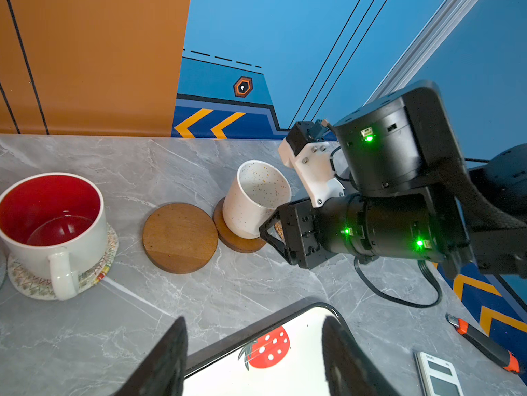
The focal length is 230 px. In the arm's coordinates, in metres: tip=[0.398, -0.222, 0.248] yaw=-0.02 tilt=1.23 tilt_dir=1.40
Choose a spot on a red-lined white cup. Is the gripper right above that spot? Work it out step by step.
Red-lined white cup: pixel (49, 212)
Going straight down, the gripper lands at: (170, 389)
Error right in the picture ≈ -0.179 m
Error up in the picture ≈ 0.148 m
Picture right, in the arm's axes = (cos(yaw), sin(yaw)) = (cos(-0.02), sin(-0.02)) = (1.000, -0.020)
Picture up, in the arm's axes = (-sin(yaw), cos(yaw)) = (0.020, 1.000)
Move = error right × picture right + error up × picture up = -0.179 × (1.000, -0.020) + 0.148 × (0.020, 1.000) = (-0.176, 0.152) m
New position = tip + move = (0.398, -0.222) + (-0.176, 0.152) = (0.222, -0.070) m
Distance to move = √((-0.176)² + 0.152²) = 0.233 m
Lined up (within 0.02 m)? 0.233 ≥ 0.02, so no
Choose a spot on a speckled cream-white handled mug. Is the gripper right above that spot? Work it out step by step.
Speckled cream-white handled mug: pixel (261, 190)
Going straight down, the gripper lands at: (170, 389)
Error right in the picture ≈ 0.084 m
Error up in the picture ≈ 0.255 m
Picture right, in the arm's axes = (cos(yaw), sin(yaw)) = (cos(-0.02), sin(-0.02)) = (1.000, -0.020)
Picture up, in the arm's axes = (-sin(yaw), cos(yaw)) = (0.020, 1.000)
Move = error right × picture right + error up × picture up = 0.084 × (1.000, -0.020) + 0.255 × (0.020, 1.000) = (0.089, 0.253) m
New position = tip + move = (0.398, -0.222) + (0.089, 0.253) = (0.487, 0.031) m
Distance to move = √(0.089² + 0.253²) = 0.268 m
Lined up (within 0.02 m)? 0.268 ≥ 0.02, so no
